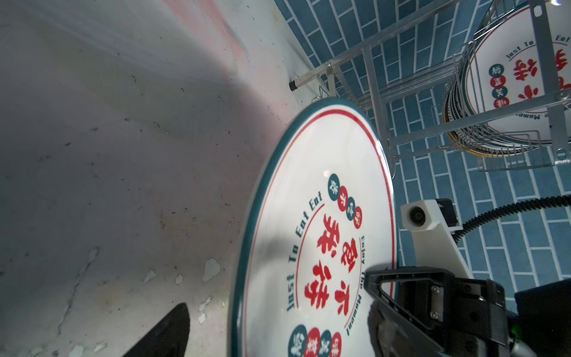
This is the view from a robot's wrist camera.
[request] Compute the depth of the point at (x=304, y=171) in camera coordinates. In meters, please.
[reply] Maybe 0.125m.
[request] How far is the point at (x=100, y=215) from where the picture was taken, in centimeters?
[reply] Depth: 12.5cm.
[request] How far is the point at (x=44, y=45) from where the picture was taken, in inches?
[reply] The point at (x=44, y=45) sits about 4.5in away.
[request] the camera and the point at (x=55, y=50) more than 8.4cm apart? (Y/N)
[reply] Y.
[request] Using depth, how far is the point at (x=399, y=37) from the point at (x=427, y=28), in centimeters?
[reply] They're about 6.6cm apart.
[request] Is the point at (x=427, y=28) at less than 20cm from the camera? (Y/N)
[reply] N.
